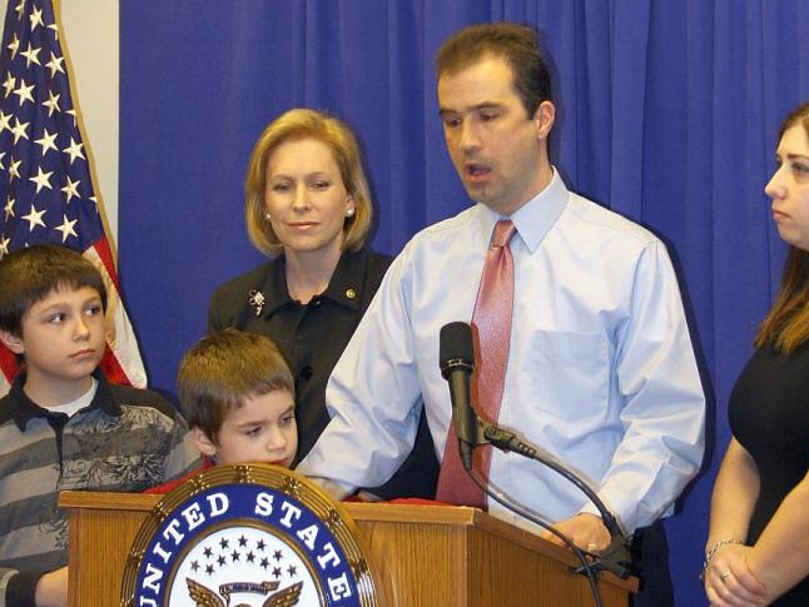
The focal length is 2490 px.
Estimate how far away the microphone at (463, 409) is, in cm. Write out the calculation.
Edge pixels: (461, 321), (467, 471)
Physical size across the view ≈ 15.9 cm
Apparent size = √((467 - 461)² + (471 - 321)²) = 150 px
Depth = focal length × physical size / apparent size = 2490 × 15.9 / 150 = 263.9 cm
